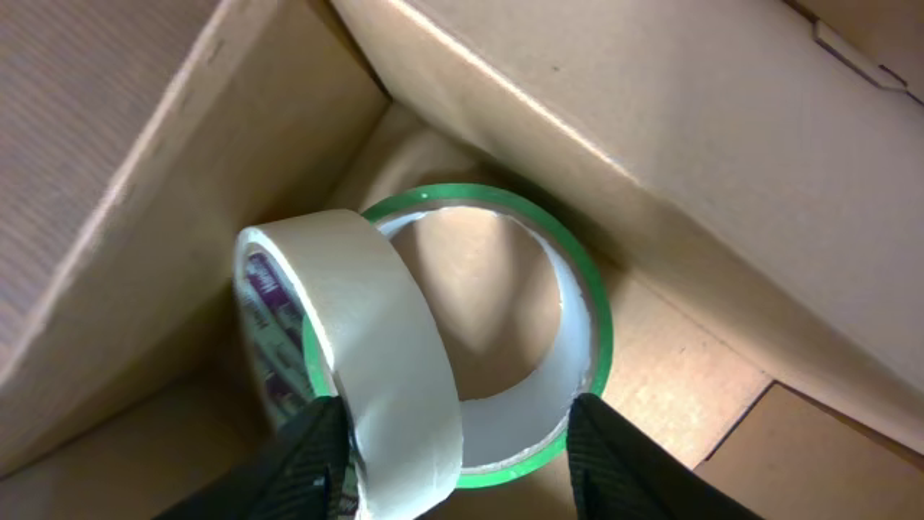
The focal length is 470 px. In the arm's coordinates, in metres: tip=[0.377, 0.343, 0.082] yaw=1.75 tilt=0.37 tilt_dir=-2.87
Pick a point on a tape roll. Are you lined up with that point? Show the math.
Tape roll: pixel (322, 275)
Spot straight below the gripper: (459, 401)
Gap right in the image: about -0.031 m
Gap up in the image: about 0.030 m
Image right, in the arm's axes = (cos(yaw), sin(yaw)) = (cos(1.75), sin(1.75)) = (-0.178, 0.984)
Image up, in the arm's axes = (-sin(yaw), cos(yaw)) = (-0.984, -0.178)
Move = gap right * image right + gap up * image up = -0.031 * (-0.178, 0.984) + 0.030 * (-0.984, -0.178) = (-0.024, -0.036) m
Goal = tip + move = (0.377, 0.343) + (-0.024, -0.036) = (0.353, 0.307) m
Distance to move = sqrt((-0.024)^2 + (-0.036)^2) = 0.043 m
Lined up (within 0.02 m)? 0.043 >= 0.02, so no
